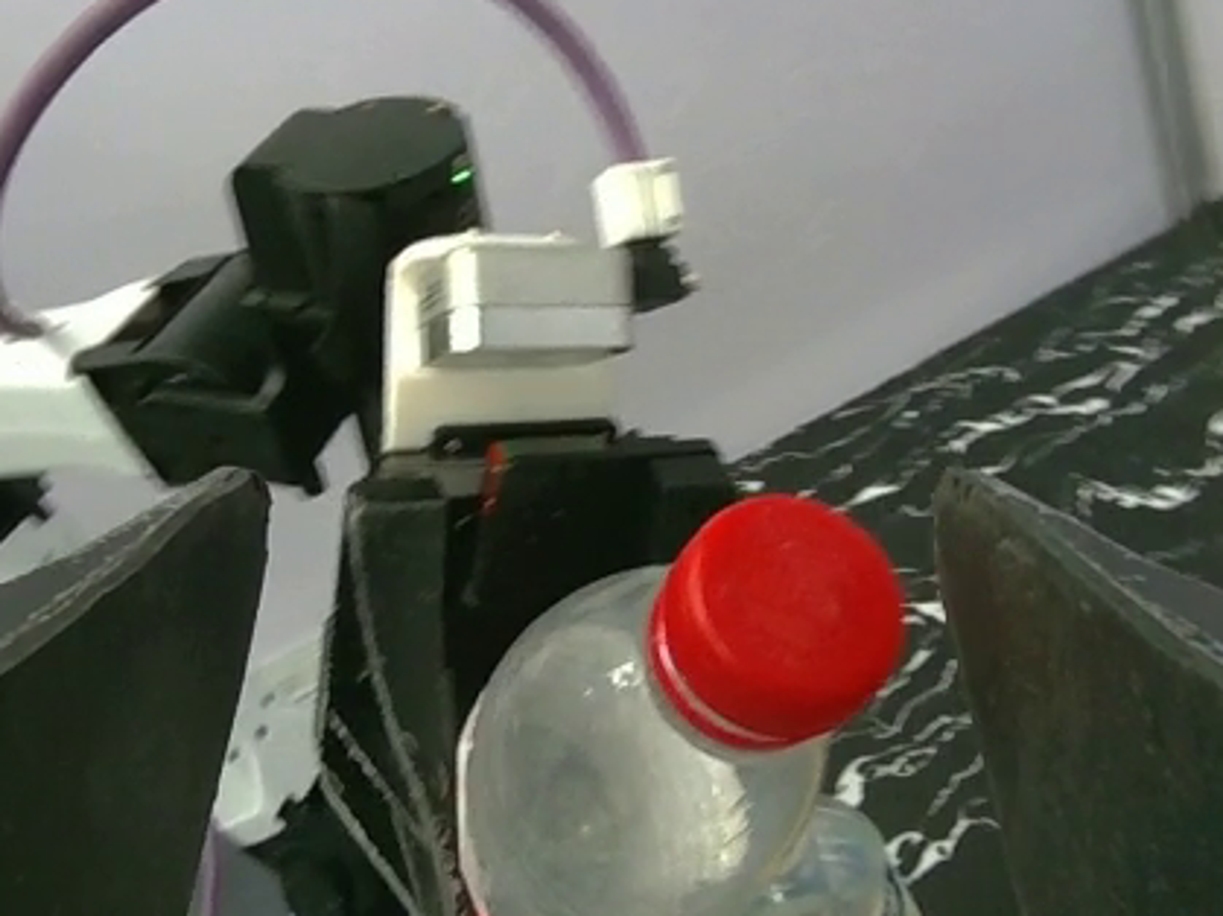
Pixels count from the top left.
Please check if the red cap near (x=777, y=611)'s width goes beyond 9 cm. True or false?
false
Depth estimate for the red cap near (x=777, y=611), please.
approx. 150 mm
